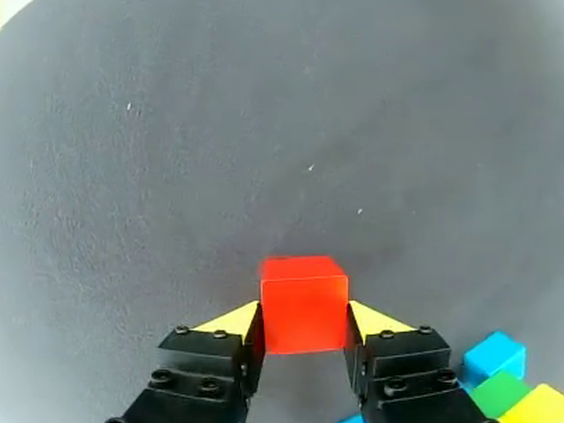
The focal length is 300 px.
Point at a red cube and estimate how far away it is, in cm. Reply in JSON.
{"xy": [303, 305], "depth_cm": 9.7}
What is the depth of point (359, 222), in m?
0.136
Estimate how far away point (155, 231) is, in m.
0.121
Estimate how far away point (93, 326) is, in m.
0.115
